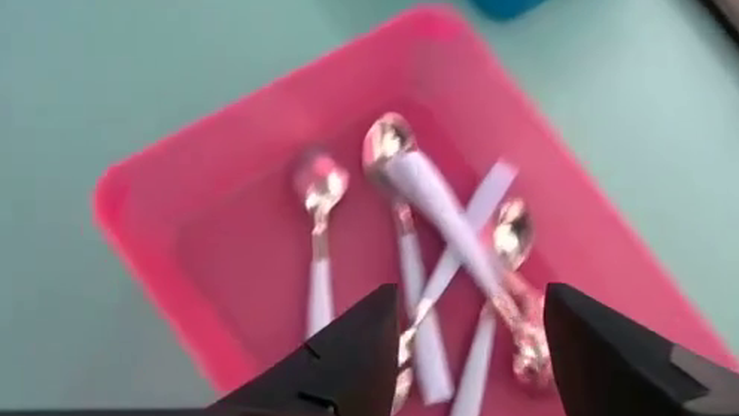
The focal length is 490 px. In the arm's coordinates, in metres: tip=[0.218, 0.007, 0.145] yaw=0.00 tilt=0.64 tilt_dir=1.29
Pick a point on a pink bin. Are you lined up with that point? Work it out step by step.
Pink bin: pixel (160, 208)
Going straight down, the gripper lands at: (398, 343)
Gap right in the image ≈ -0.117 m
Gap up in the image ≈ 0.059 m
Image right, in the arm's axes = (cos(yaw), sin(yaw)) = (cos(0.00), sin(0.00)) = (1.000, 0.000)
Image up, in the arm's axes = (-sin(yaw), cos(yaw)) = (0.000, 1.000)
Move = gap right × image right + gap up × image up = -0.117 × (1.000, 0.000) + 0.059 × (0.000, 1.000) = (-0.117, 0.059) m
Target = tip + move = (0.218, 0.007) + (-0.117, 0.059) = (0.101, 0.066) m
Length of the move = √((-0.117)² + 0.059²) = 0.131 m
Lined up (within 0.02 m)? 0.131 ≥ 0.02, so no
